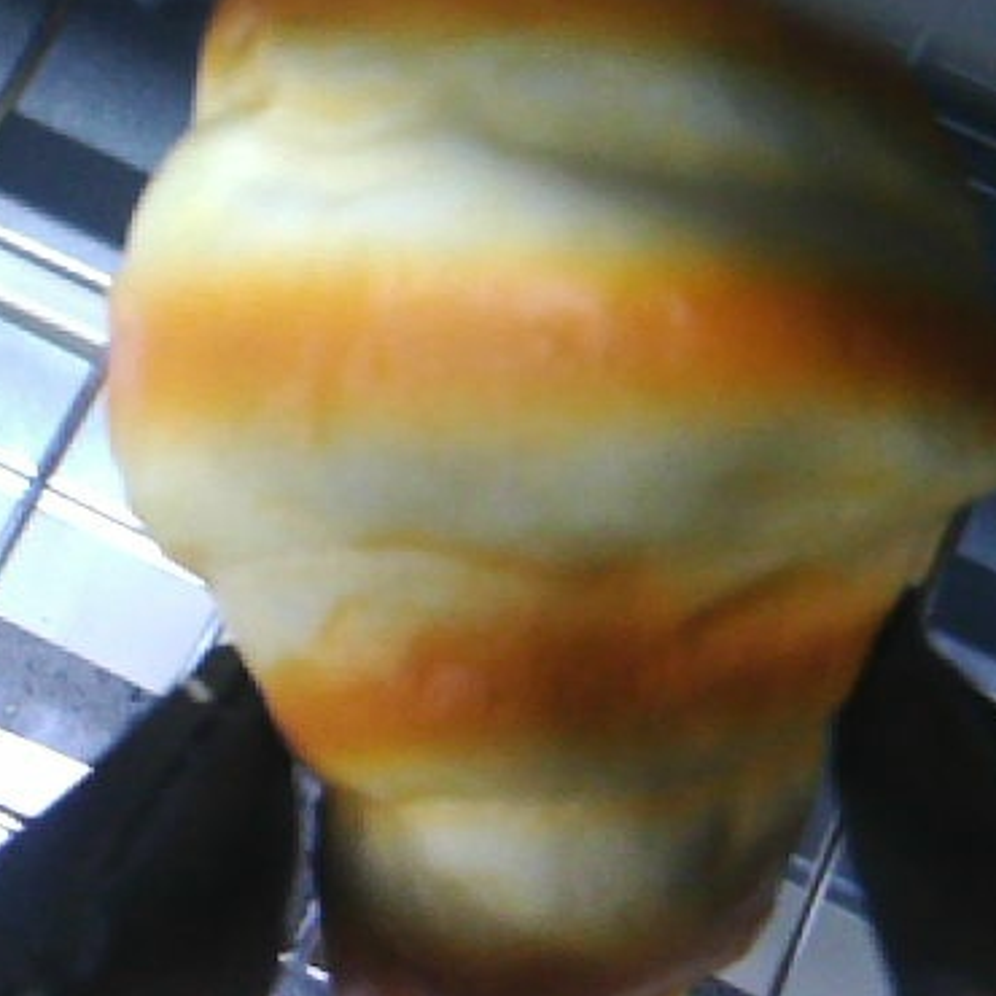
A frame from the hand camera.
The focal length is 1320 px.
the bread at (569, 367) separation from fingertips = 43 mm
